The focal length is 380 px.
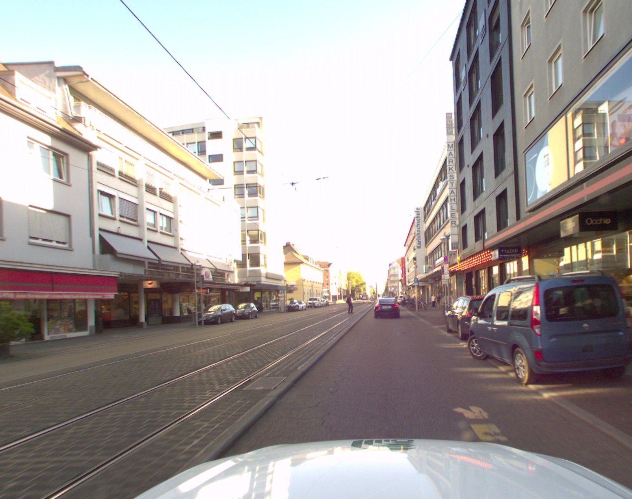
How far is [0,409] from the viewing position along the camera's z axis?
20.6 ft

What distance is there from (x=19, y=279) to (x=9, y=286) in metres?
0.50

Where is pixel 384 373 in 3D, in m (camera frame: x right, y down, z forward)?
(1.37, 2.39, 7.11)

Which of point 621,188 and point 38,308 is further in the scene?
point 38,308

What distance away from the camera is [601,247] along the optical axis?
13.3 meters

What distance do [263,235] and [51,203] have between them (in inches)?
1400

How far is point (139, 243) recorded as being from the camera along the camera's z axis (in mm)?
28745

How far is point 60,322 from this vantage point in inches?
843

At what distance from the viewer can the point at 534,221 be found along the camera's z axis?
11054 millimetres

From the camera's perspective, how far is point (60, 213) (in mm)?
22417

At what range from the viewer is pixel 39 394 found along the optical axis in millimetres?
7139

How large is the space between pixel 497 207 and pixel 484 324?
46.7 ft

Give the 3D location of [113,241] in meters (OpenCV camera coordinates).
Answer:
(-12.00, -0.31, 25.96)

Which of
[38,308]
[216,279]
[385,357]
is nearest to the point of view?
[385,357]

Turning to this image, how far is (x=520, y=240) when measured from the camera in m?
15.6

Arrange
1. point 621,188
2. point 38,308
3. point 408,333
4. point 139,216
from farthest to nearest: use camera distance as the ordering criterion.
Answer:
1. point 139,216
2. point 38,308
3. point 408,333
4. point 621,188

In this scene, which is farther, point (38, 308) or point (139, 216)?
point (139, 216)

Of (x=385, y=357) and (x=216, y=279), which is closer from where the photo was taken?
(x=385, y=357)

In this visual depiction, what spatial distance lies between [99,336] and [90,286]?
282 cm

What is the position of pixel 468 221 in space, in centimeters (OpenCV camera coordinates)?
(1112, -199, 2656)

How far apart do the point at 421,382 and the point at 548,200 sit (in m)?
9.47

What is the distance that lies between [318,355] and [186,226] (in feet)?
94.9

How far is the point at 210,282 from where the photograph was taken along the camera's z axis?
34988mm
